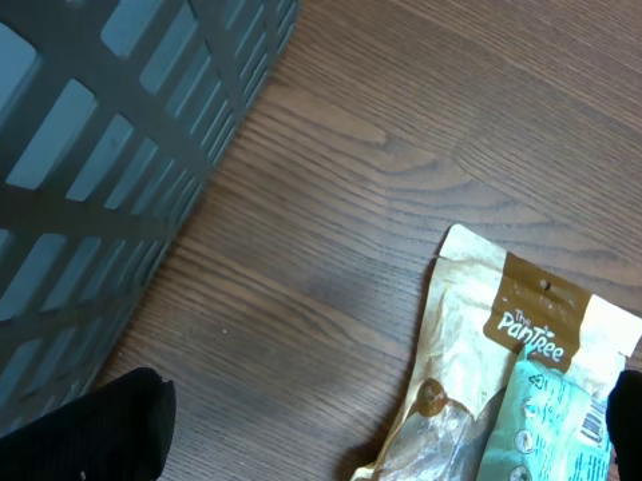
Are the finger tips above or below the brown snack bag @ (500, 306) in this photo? In the photo, the finger tips are below the brown snack bag @ (500, 306).
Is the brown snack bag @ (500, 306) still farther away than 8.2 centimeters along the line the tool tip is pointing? Yes.
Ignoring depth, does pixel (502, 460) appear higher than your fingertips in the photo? No.
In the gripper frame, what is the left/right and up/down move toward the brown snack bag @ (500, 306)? Move 3.2 inches to the right and 3.5 inches down.
